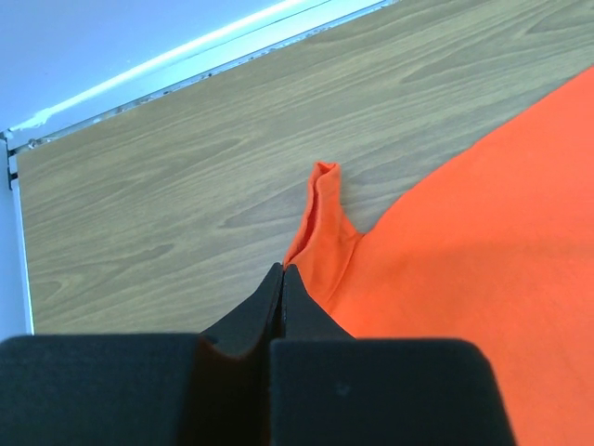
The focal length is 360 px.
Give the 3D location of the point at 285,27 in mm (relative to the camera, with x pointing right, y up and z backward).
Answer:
(-13, 185, -333)

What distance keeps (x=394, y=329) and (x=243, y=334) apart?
22.1cm

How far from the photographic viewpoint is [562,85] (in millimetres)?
266

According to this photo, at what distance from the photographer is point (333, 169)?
0.973 ft

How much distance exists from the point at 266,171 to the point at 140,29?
0.579 feet

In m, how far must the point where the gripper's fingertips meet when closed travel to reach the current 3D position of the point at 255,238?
0.170

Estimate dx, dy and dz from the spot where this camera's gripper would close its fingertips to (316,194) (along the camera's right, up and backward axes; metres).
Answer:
(0.020, 0.043, -0.144)

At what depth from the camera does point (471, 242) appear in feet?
0.886

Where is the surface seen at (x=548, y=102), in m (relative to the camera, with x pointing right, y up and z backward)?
(0.185, 0.093, -0.267)

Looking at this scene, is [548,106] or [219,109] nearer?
[548,106]

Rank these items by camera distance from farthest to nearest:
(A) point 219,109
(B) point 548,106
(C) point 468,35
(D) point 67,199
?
1. (D) point 67,199
2. (A) point 219,109
3. (C) point 468,35
4. (B) point 548,106

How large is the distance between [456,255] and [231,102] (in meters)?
0.236

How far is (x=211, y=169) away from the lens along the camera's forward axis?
33.5 cm

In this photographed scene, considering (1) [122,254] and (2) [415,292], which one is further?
(1) [122,254]

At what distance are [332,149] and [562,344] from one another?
221 millimetres

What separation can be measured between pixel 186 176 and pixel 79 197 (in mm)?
125

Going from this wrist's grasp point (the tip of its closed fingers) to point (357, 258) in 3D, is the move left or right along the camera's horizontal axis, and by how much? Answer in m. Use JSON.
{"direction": "right", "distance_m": 0.052}

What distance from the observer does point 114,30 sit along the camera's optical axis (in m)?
0.322

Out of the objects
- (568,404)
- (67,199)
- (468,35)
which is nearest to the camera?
(568,404)

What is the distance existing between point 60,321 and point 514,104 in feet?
1.487

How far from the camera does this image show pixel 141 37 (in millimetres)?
339

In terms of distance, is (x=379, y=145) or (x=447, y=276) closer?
(x=447, y=276)

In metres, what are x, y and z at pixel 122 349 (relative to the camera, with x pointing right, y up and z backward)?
(-0.016, -0.011, -0.033)

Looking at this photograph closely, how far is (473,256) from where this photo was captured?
26.8 cm

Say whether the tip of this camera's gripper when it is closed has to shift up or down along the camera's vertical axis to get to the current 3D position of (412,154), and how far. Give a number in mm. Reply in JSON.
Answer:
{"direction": "up", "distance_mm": 75}

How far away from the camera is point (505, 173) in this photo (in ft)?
0.885

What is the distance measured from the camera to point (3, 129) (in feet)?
1.360
